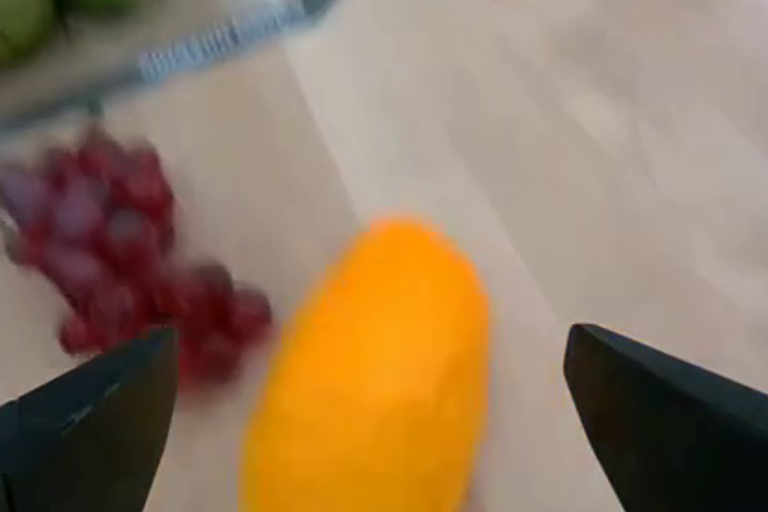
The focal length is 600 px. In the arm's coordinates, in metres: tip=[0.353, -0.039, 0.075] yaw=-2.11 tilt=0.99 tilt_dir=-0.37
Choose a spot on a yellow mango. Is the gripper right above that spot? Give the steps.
Yellow mango: at (365, 400)
Going straight down, the gripper lands at: (395, 407)
Error right in the image ≈ -0.006 m
Error up in the image ≈ 0.002 m
Image right, in the arm's axes = (cos(yaw), sin(yaw)) = (cos(-2.11), sin(-2.11)) = (-0.513, -0.858)
Image up, in the arm's axes = (-sin(yaw), cos(yaw)) = (0.858, -0.513)
Move = error right * image right + error up * image up = -0.006 * (-0.513, -0.858) + 0.002 * (0.858, -0.513) = (0.005, 0.004) m
New position = tip + move = (0.353, -0.039) + (0.005, 0.004) = (0.358, -0.035) m
Length of the move = sqrt(0.005^2 + 0.004^2) = 0.006 m
Lined up (within 0.02 m)? 0.006 < 0.02, so yes
